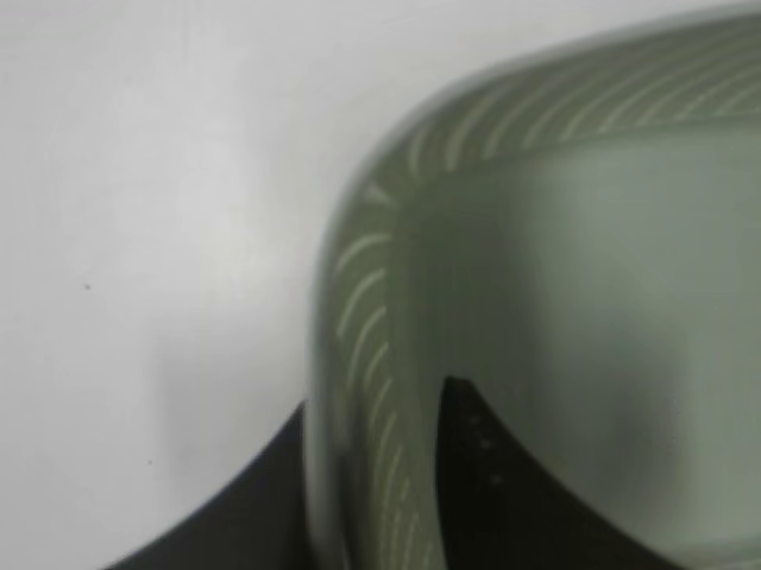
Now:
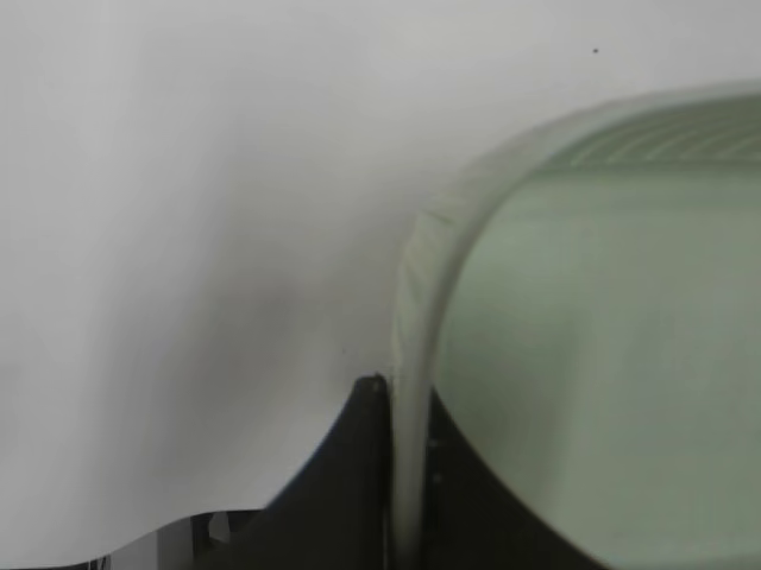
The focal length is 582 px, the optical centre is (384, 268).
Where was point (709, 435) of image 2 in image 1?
out of view
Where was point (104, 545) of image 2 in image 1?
out of view
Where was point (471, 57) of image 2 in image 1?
out of view
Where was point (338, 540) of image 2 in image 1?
on the gripper
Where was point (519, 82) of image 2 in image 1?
out of view
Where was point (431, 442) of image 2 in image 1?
on the gripper
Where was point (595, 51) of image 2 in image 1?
out of view
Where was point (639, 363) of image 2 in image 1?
out of view
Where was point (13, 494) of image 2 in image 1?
out of view
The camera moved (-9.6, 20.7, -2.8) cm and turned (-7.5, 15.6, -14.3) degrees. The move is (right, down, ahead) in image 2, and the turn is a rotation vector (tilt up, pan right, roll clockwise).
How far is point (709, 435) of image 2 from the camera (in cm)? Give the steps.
Match in image 1: out of view, so can't triangulate
Depth by eye ≈ 20.1 cm
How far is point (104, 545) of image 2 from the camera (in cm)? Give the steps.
Match in image 1: out of view, so can't triangulate
Depth by eye ≈ 23.8 cm
